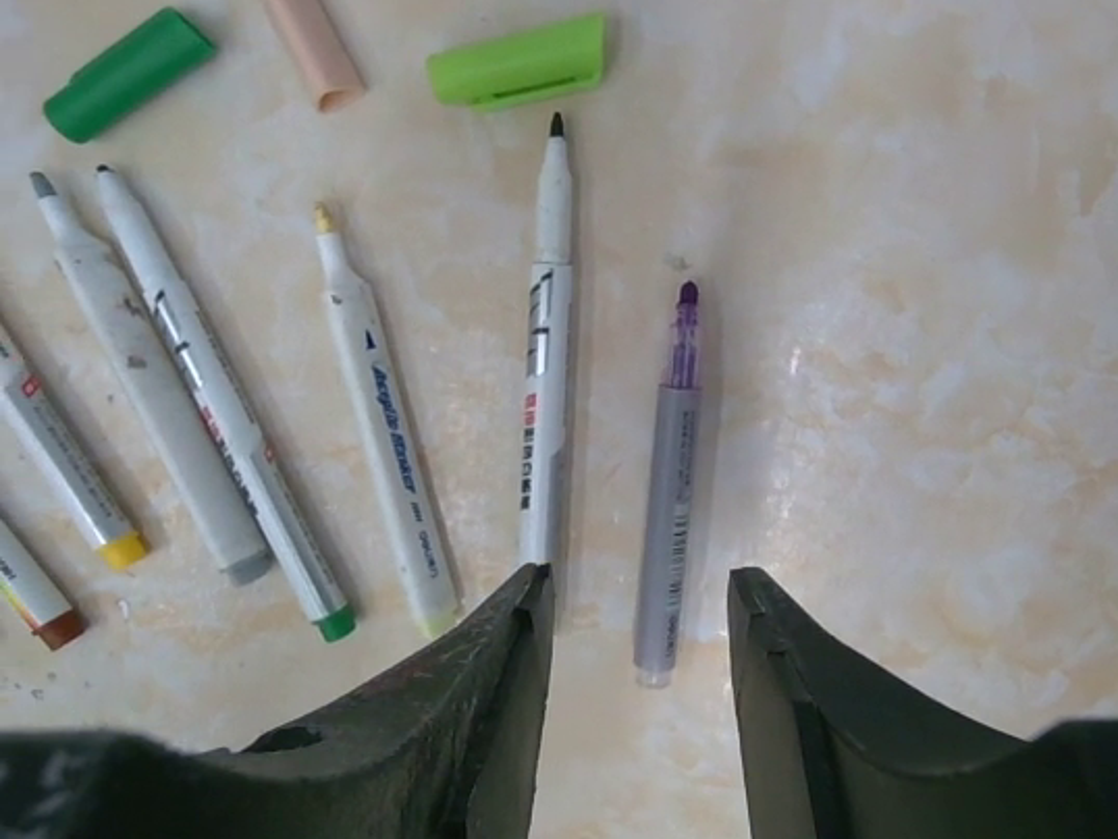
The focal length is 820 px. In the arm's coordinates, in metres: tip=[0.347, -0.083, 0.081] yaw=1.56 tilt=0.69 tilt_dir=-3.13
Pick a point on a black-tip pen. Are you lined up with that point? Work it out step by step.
Black-tip pen: pixel (545, 316)
Going straight down, the gripper lands at: (650, 504)
Offset right in the image ≈ -0.026 m
Offset up in the image ≈ 0.047 m
Image right, in the arm's axes = (cos(yaw), sin(yaw)) = (cos(1.56), sin(1.56)) = (0.011, 1.000)
Image up, in the arm's axes = (-sin(yaw), cos(yaw)) = (-1.000, 0.011)
Move = offset right · image right + offset up · image up = -0.026 · (0.011, 1.000) + 0.047 · (-1.000, 0.011) = (-0.047, -0.025) m
Target = tip + move = (0.347, -0.083) + (-0.047, -0.025) = (0.300, -0.108) m
Distance to move = √((-0.047)² + (-0.025)²) = 0.053 m
Lined up (within 0.02 m)? 0.053 ≥ 0.02, so no
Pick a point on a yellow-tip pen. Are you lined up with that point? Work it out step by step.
Yellow-tip pen: pixel (387, 410)
Going straight down, the gripper lands at: (650, 504)
Offset right in the image ≈ -0.066 m
Offset up in the image ≈ 0.023 m
Image right, in the arm's axes = (cos(yaw), sin(yaw)) = (cos(1.56), sin(1.56)) = (0.011, 1.000)
Image up, in the arm's axes = (-sin(yaw), cos(yaw)) = (-1.000, 0.011)
Move = offset right · image right + offset up · image up = -0.066 · (0.011, 1.000) + 0.023 · (-1.000, 0.011) = (-0.024, -0.066) m
Target = tip + move = (0.347, -0.083) + (-0.024, -0.066) = (0.323, -0.149) m
Distance to move = √((-0.024)² + (-0.066)²) = 0.070 m
Lined up (within 0.02 m)? 0.070 ≥ 0.02, so no
